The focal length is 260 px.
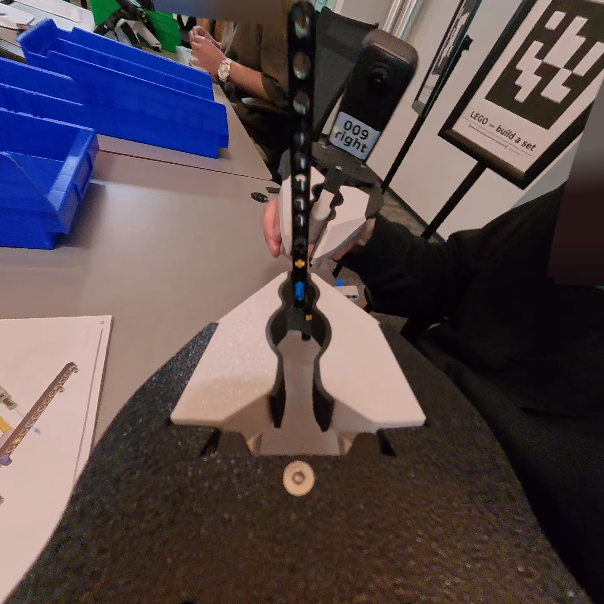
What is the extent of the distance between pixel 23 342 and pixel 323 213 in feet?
0.869

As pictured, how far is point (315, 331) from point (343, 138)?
215 millimetres

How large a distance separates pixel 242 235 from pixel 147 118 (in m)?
0.298

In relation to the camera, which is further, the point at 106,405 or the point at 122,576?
the point at 106,405

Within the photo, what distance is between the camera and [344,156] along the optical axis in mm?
243

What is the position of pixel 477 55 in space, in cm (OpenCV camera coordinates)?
(149.0, -210.1, 219.8)

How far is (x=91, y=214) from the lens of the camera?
0.318 metres

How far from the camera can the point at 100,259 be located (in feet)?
0.918

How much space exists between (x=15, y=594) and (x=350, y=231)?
0.591 feet

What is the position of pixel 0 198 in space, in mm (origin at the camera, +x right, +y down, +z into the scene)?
(-254, -87, 214)

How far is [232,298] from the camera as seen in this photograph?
307 millimetres

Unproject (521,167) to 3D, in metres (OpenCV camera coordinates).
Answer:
(0.441, -0.271, 0.520)

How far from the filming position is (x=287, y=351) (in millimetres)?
285

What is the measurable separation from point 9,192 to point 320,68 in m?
1.262

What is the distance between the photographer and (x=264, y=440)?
21.8 centimetres

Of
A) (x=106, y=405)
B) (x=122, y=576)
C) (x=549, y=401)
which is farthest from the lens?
(x=549, y=401)

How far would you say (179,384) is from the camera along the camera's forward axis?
73 mm

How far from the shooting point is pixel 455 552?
0.136 ft

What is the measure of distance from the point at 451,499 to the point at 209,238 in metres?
0.376

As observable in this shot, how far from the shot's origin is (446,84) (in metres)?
2.453

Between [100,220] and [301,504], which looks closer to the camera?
[301,504]

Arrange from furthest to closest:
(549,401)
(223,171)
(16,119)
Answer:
(223,171)
(16,119)
(549,401)

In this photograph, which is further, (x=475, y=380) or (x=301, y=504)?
(x=475, y=380)
